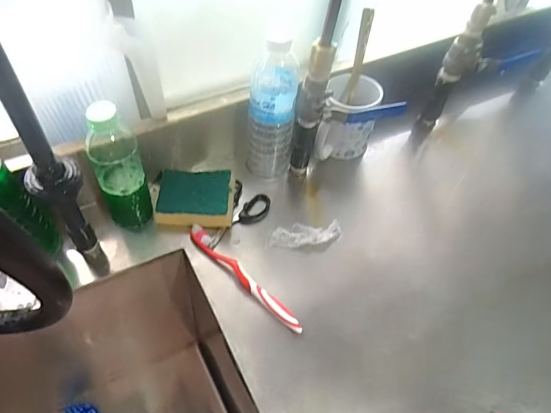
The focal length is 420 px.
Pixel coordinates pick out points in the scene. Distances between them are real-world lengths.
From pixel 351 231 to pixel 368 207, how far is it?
5.6cm

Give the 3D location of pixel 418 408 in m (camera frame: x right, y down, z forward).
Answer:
(0.148, 0.210, 0.452)

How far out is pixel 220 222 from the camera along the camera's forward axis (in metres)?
0.540

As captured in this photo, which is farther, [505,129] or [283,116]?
[505,129]

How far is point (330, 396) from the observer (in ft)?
1.479

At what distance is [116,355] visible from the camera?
75.8cm

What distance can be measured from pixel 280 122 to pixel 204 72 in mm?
179

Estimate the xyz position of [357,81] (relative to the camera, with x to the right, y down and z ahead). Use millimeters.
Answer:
(117, -179, 617)

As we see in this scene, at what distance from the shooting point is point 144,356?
770 mm

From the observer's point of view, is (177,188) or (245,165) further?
(245,165)

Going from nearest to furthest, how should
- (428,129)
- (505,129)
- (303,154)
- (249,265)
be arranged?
(249,265), (303,154), (428,129), (505,129)

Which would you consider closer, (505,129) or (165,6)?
(165,6)

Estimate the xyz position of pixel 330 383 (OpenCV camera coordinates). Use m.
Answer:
(0.058, 0.189, 0.458)

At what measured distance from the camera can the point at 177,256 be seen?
53.6 centimetres

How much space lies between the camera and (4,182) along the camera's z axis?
0.424 meters

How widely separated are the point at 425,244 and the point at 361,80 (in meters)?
0.243

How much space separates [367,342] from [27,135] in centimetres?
40.4

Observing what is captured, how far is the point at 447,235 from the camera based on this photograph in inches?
24.02

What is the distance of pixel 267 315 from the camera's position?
1.611 feet

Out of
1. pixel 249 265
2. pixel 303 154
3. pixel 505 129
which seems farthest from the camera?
pixel 505 129

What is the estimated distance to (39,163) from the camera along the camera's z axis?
377 mm

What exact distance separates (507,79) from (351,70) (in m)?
0.365

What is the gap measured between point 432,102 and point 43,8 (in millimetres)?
553
